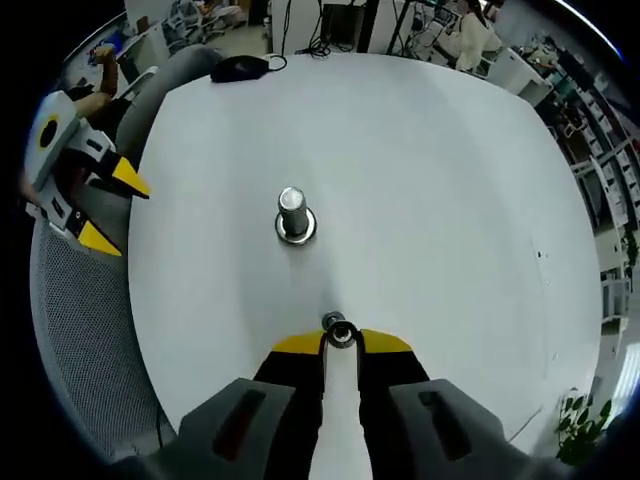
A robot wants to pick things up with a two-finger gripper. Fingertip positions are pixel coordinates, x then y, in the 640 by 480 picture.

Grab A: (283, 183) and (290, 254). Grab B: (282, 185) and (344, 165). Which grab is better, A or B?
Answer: A

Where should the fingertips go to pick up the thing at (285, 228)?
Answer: [[269, 223], [319, 212]]

